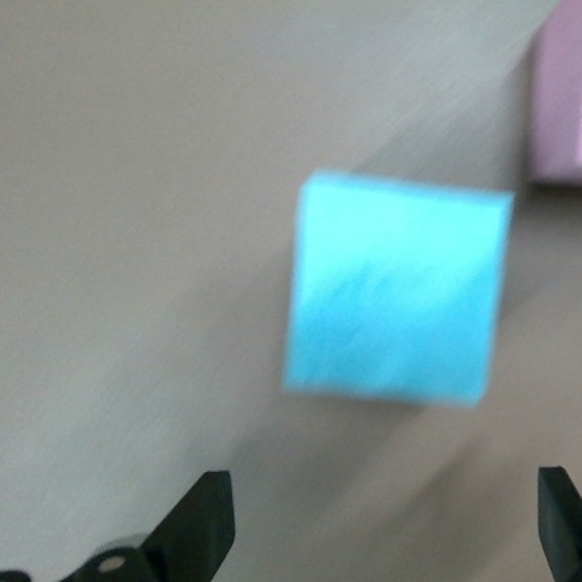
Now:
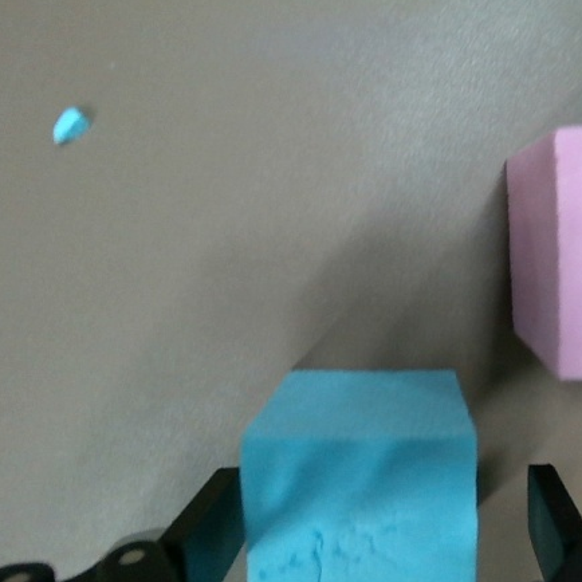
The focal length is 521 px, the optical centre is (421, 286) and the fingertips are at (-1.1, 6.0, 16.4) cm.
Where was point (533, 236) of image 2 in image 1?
[565, 63]
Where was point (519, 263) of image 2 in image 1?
[548, 99]
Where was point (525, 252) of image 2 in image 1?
[555, 84]
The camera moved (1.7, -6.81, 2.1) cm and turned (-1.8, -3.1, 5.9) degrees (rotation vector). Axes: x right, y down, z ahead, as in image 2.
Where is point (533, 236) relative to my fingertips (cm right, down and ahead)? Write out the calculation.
In image 1: (565, 63)
Lens distortion: small
Without the rotation = (565, 63) rotated by (1.8, 3.1, -5.9) degrees = (573, 24)
Shift in y = 24 - 236 = -212 px
Pixels from centre = 24 - 286 = -262 px
Depth = (focal length * move down - pixels from centre * move ahead) / shift = (521 * (-6.81) - (-262) * 2.1) / (-212) = (-3548.01 - (-550.2)) / (-212) = -2997.81 / (-212) = 14.1 cm
Right of the camera = (x - centre x) * depth / focal length = (533 - 421) * 14.1 / 521 = 3.0 cm
Down from the camera = (y - centre y) * depth / focal length = (236 - 286) * 14.1 / 521 = -1.4 cm
From the fingertips = (right, down, depth) - fingertips = (3.0, -1.4, 14.1) - (-1.1, 6.0, 16.4) = (4.1, -7.4, -2.3) cm
Between the fingers? no
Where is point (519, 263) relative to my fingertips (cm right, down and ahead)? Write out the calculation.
In image 1: (548, 99)
Lens distortion: small
Without the rotation = (548, 99) rotated by (1.8, 3.1, -5.9) degrees = (559, 64)
Shift in y = 64 - 263 = -199 px
Pixels from centre = 64 - 286 = -222 px
Depth = (focal length * move down - pixels from centre * move ahead) / shift = (521 * (-6.81) - (-222) * 2.1) / (-199) = (-3548.01 - (-466.2)) / (-199) = -3081.81 / (-199) = 15.5 cm
Right of the camera = (x - centre x) * depth / focal length = (519 - 421) * 15.5 / 521 = 2.9 cm
Down from the camera = (y - centre y) * depth / focal length = (263 - 286) * 15.5 / 521 = -0.7 cm
From the fingertips = (right, down, depth) - fingertips = (2.9, -0.7, 15.5) - (-1.1, 6.0, 16.4) = (4.0, -6.7, -0.9) cm
Between the fingers? no
